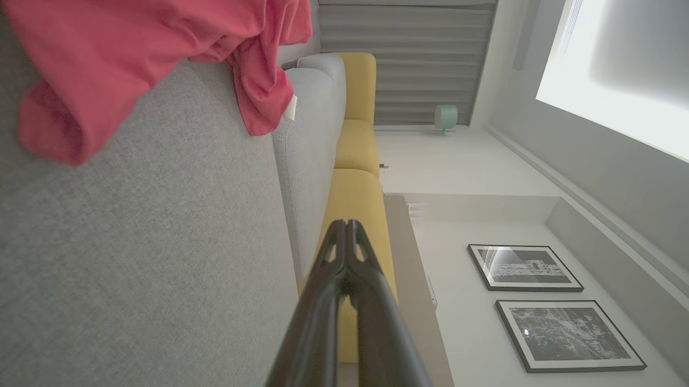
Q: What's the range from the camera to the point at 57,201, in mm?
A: Maybe 107 mm.
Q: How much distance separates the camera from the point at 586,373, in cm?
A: Depth: 125.3 cm.
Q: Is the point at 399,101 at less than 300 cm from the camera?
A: No
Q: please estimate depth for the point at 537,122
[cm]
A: I'd estimate 277.6 cm.
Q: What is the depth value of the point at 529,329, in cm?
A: Approximately 144.0 cm.
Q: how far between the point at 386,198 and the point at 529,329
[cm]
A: Roughly 124.2 cm.
